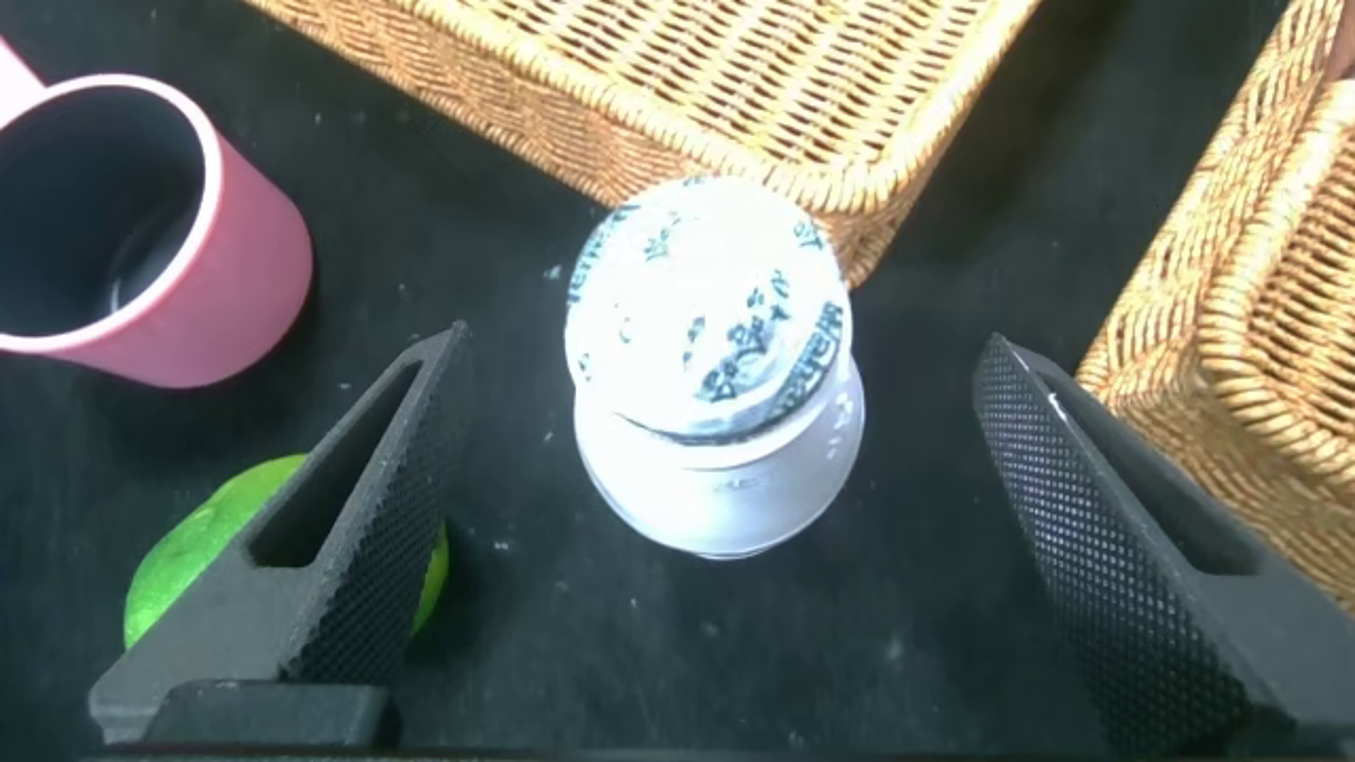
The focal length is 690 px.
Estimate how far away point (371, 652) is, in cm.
8.4
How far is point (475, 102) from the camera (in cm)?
23.1
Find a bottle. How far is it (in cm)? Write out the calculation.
Location: (708, 324)
Edge pixels: (576, 385), (849, 350)
Size in the image = √((849 - 576)² + (385 - 350)²) = 275 px
Real size ≈ 3.0 cm
Distance = focal length × real size / size in the image = 690 × 3.0 / 275 = 7.5 cm
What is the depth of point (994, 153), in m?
0.230
